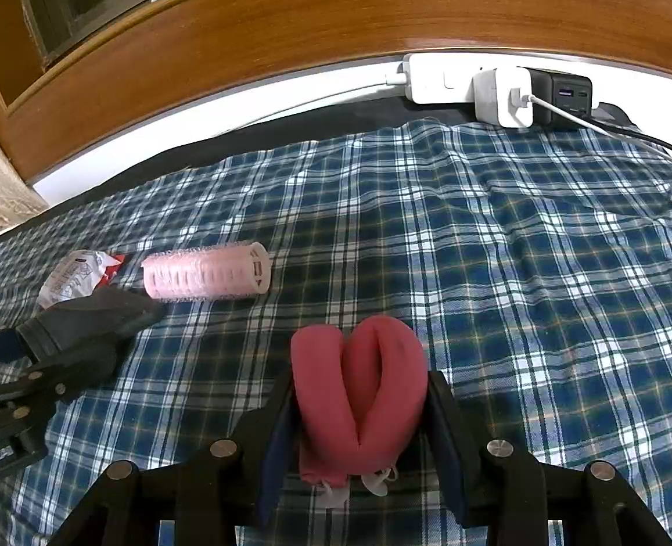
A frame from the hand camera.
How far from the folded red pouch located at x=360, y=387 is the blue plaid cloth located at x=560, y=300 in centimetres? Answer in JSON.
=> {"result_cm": 9.9}
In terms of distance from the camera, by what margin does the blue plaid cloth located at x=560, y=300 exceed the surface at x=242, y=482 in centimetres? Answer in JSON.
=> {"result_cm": 6.8}
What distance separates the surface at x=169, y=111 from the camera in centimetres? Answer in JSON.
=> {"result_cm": 31.1}
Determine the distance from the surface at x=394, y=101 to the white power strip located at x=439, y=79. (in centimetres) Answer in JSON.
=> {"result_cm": 5.1}
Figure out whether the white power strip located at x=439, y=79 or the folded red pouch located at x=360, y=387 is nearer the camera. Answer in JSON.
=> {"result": "folded red pouch"}
